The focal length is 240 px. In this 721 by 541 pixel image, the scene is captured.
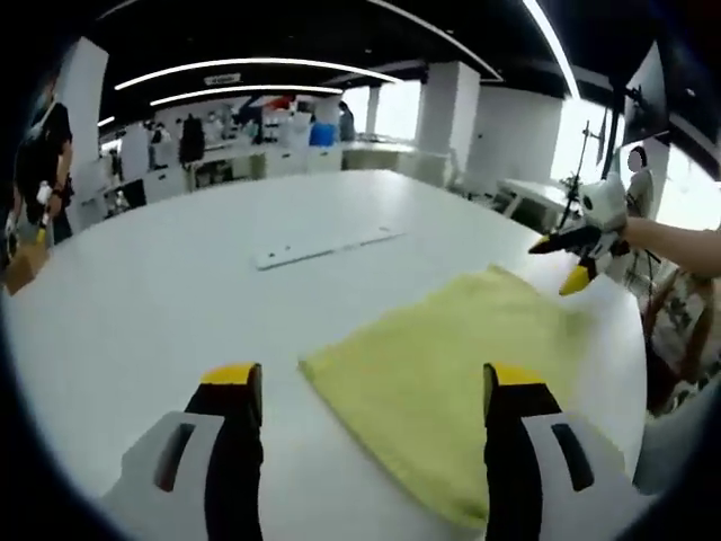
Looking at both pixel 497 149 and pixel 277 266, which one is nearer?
pixel 277 266

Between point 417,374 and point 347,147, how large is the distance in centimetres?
267.2

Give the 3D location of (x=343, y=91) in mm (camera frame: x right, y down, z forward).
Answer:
(-745, -4798, 5223)

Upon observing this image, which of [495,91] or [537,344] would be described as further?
[495,91]

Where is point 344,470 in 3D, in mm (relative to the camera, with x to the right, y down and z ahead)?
(-19, 146, 126)

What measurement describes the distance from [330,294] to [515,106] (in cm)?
484.6

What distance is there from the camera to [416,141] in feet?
13.254

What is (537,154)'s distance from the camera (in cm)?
307.8

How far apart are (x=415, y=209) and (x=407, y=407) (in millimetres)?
534

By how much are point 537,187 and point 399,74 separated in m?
4.147

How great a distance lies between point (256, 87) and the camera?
13.096ft

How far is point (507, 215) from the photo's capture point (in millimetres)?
1928

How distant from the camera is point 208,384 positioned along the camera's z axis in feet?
0.248

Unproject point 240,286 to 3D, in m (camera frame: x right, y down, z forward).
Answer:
(-0.175, 0.025, 0.288)

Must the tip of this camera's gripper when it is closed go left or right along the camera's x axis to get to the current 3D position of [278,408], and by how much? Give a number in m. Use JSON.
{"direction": "left", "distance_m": 0.073}

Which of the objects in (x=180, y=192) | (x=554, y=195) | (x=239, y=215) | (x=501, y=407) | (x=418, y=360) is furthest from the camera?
(x=554, y=195)

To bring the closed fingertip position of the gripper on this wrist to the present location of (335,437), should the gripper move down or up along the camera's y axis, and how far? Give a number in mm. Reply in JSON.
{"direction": "down", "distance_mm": 80}

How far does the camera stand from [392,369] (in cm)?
20.9

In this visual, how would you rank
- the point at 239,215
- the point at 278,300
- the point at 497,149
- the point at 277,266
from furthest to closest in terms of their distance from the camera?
1. the point at 497,149
2. the point at 239,215
3. the point at 277,266
4. the point at 278,300

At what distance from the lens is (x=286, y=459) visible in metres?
0.127

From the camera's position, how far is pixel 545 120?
270.7cm

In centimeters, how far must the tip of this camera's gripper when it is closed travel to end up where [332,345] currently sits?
11.3

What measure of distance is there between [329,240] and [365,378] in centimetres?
27.5

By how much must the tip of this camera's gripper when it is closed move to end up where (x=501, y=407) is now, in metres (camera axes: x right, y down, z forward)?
(0.054, 0.004, -0.052)

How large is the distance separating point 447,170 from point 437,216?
2954 mm

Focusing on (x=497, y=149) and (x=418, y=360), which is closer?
(x=418, y=360)

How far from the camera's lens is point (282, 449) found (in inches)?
5.24
